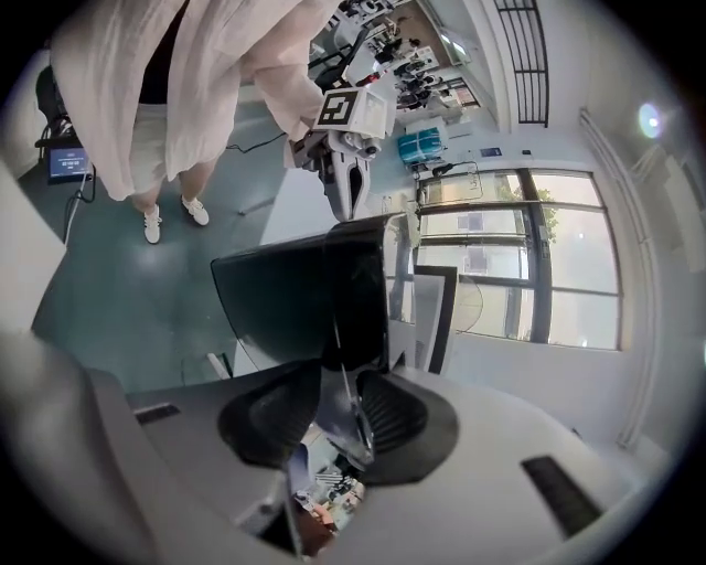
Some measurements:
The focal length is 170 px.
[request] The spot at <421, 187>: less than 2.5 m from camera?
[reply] No.
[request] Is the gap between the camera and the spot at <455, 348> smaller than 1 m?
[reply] No.
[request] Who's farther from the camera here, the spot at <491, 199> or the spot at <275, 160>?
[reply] The spot at <491, 199>.
